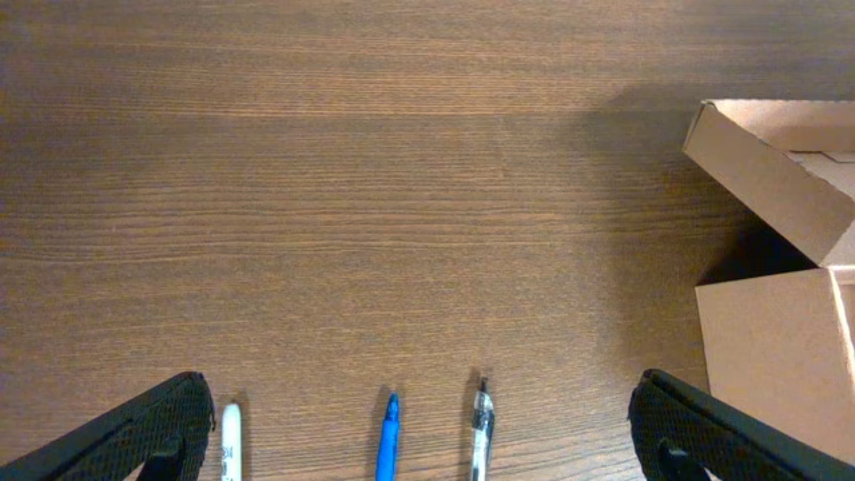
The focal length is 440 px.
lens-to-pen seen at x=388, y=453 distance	0.276m
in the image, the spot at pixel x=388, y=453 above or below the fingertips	below
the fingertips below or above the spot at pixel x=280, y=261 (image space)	below
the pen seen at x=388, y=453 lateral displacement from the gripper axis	0.025m to the left
